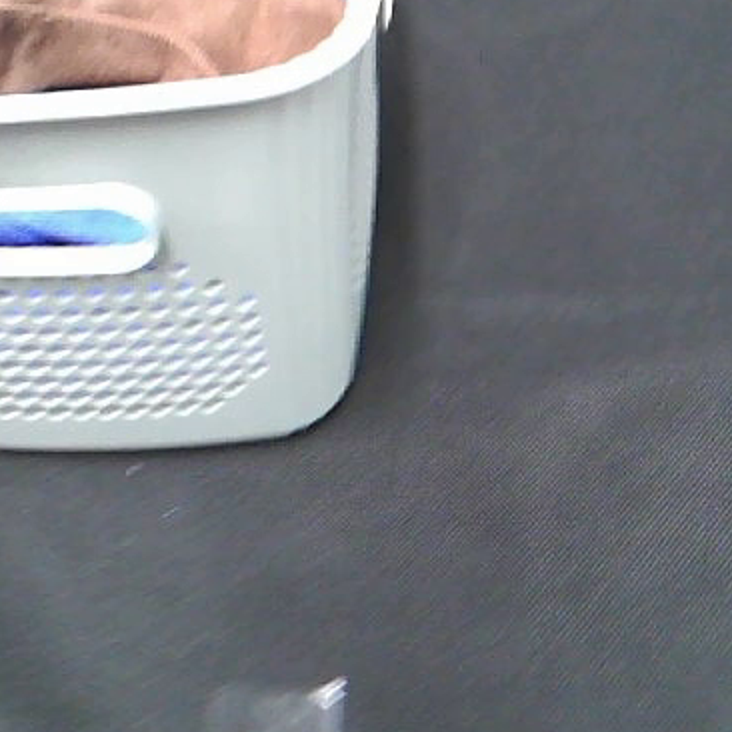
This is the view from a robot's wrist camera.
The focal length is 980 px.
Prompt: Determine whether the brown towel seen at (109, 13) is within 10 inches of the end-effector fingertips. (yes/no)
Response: No

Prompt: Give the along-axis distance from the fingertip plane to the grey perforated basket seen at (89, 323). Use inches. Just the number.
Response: 8.9

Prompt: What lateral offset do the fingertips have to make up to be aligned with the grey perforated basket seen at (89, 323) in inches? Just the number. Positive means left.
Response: 3.6

